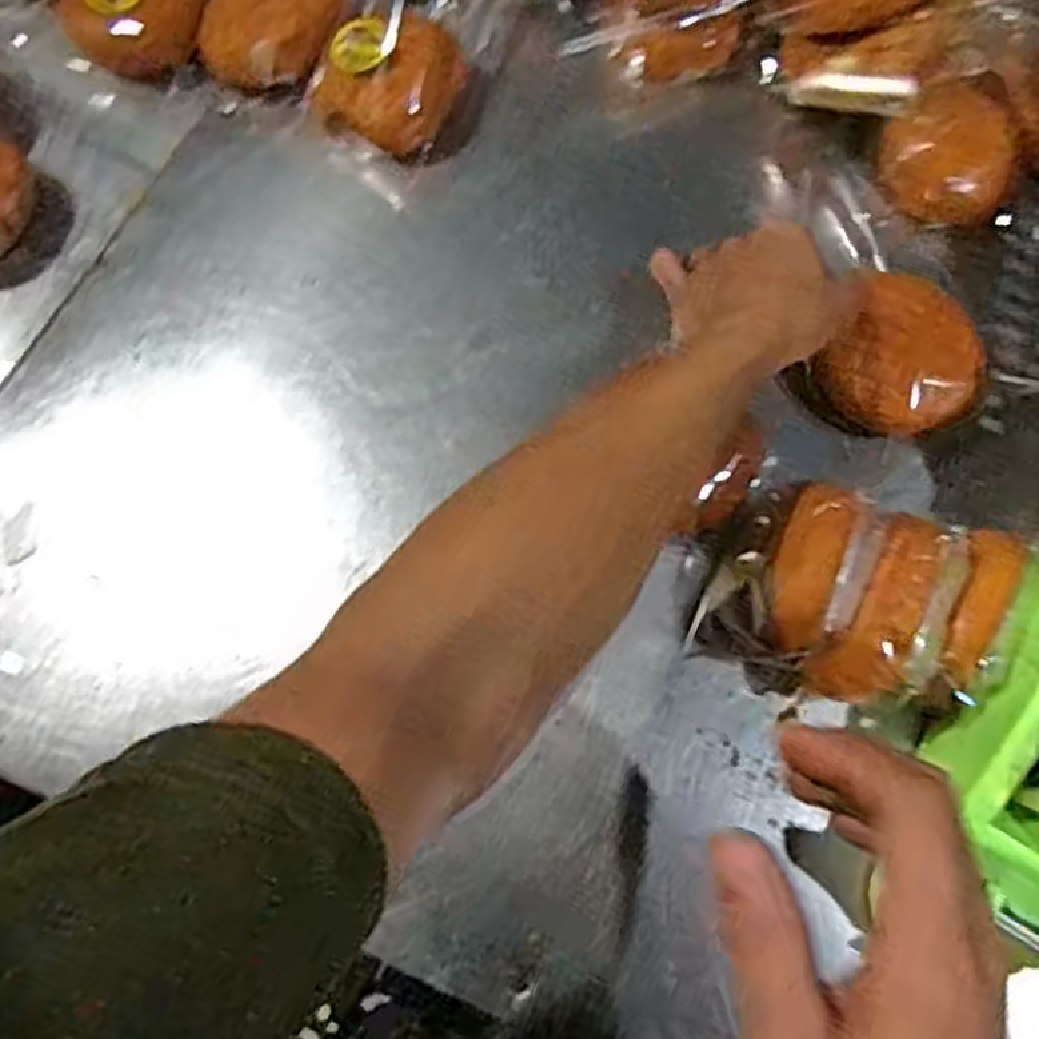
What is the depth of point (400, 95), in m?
0.58
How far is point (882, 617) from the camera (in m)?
0.43
